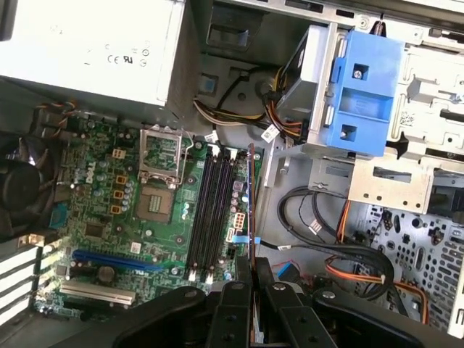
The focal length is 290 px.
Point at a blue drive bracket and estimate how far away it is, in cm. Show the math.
Pixel: (362, 90)
Endpoints: (351, 150), (372, 35)
Size in the image = sqrt((372 - 351)**2 + (150 - 35)**2) = 117 px
Actual size ~ 8.1 cm
Distance from the camera = focal length * actual size / size in the image = 290 * 8.1 / 117 = 20.1 cm
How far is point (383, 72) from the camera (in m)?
0.20
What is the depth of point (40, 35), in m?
0.20
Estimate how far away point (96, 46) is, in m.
0.20
